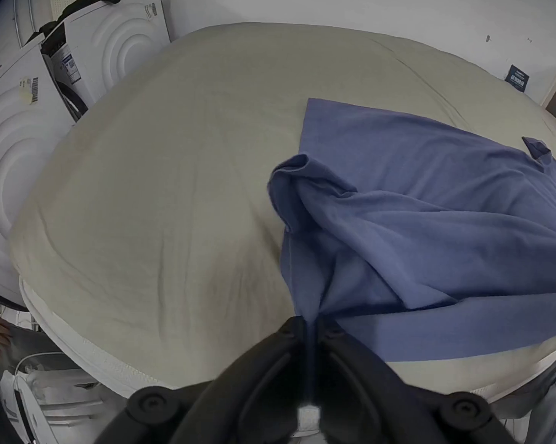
proximity winner point (188, 264) vs point (362, 249) ... point (362, 249)
point (381, 267) observed depth ... 13.1 cm
line length point (362, 249) to point (188, 264) ... 13.4 cm
point (179, 340) or point (304, 67) farther away ... point (304, 67)
depth of point (210, 194) ... 19.9 cm
